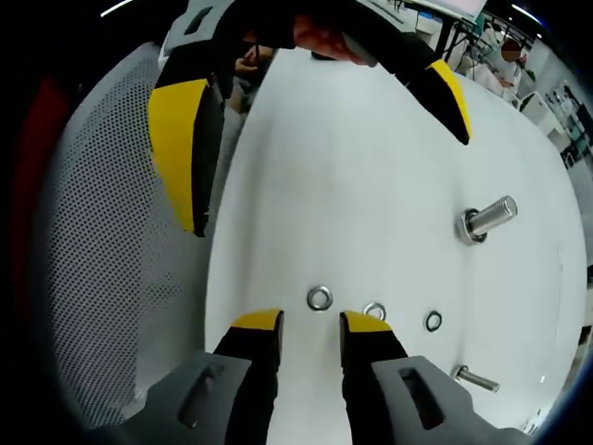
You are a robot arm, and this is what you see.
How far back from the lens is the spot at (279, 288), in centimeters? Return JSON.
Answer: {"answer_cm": 14.3}
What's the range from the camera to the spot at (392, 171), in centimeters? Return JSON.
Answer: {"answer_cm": 16.8}
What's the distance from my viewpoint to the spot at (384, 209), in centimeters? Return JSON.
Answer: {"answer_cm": 15.7}
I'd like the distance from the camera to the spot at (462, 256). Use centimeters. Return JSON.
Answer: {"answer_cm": 13.8}
